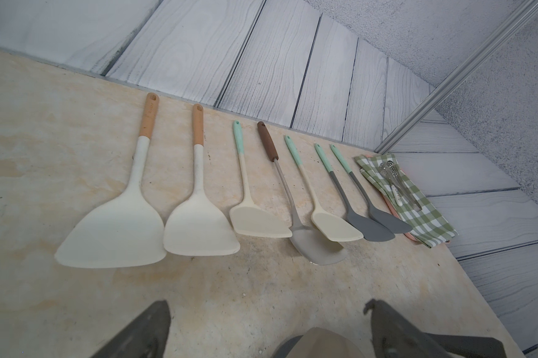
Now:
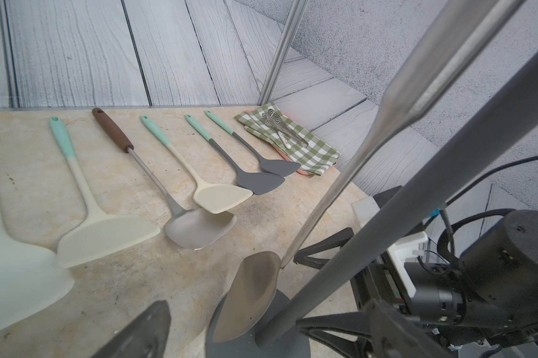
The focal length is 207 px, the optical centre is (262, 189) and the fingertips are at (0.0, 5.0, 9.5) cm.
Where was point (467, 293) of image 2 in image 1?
out of view
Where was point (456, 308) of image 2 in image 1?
out of view
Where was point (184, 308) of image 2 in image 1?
[288, 306]
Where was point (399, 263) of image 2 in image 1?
out of view
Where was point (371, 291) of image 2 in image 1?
out of view
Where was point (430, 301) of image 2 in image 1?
out of view
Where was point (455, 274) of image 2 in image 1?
out of view
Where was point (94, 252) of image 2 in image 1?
[250, 230]
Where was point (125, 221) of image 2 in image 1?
[266, 215]
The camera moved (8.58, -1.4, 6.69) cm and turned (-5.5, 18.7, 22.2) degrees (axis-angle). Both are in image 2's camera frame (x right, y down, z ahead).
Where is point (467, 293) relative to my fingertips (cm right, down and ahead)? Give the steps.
Match in image 1: out of view, so can't triangulate
Estimated depth ≈ 19.2 cm
Right of the camera ≈ 19.0 cm
Down from the camera ≈ 9.1 cm
Offset = (right, down, depth) − fingertips = (19.0, 9.1, 19.2) − (0.0, 5.0, 9.5) = (19.0, 4.1, 9.7) cm
If I closed now, would that point be between the fingertips? no
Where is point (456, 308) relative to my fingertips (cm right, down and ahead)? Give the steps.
Match in image 1: out of view, so can't triangulate
Estimated depth ≈ 19.5 cm
Right of the camera ≈ 18.3 cm
Down from the camera ≈ 10.5 cm
Offset = (right, down, depth) − fingertips = (18.3, 10.5, 19.5) − (0.0, 5.0, 9.5) = (18.3, 5.5, 10.0) cm
If I closed now, would that point be between the fingertips? no
